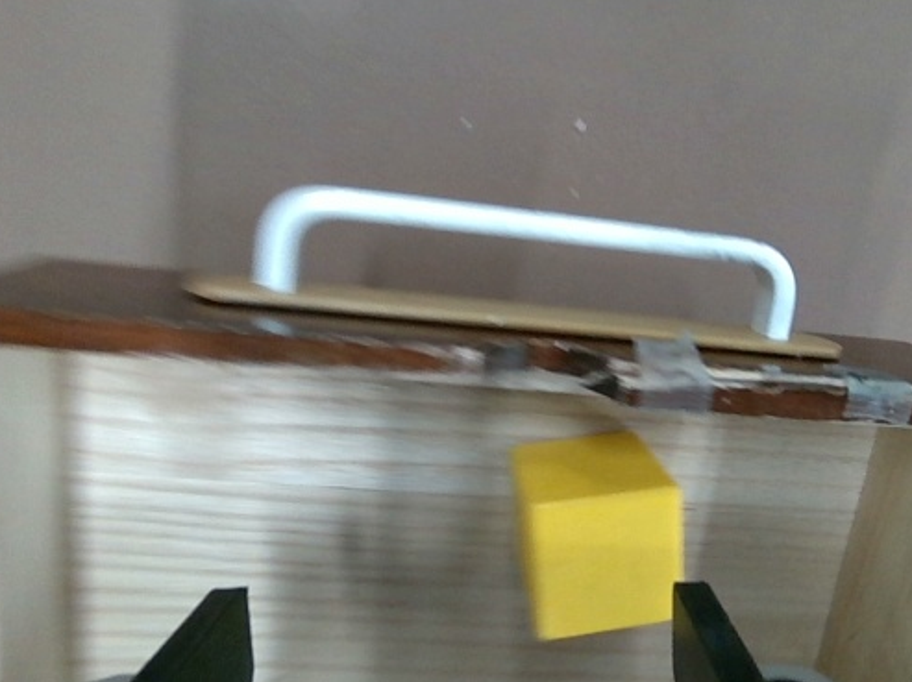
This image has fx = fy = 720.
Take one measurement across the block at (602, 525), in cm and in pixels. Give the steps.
Actual size ≈ 6.5 cm
Edges: (589, 436), (617, 629)
Size in the image = √((617 − 589)² + (629 − 436)²) = 195 px
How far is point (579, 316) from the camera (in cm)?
22.7
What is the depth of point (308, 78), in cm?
32.8
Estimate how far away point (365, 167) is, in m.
0.34
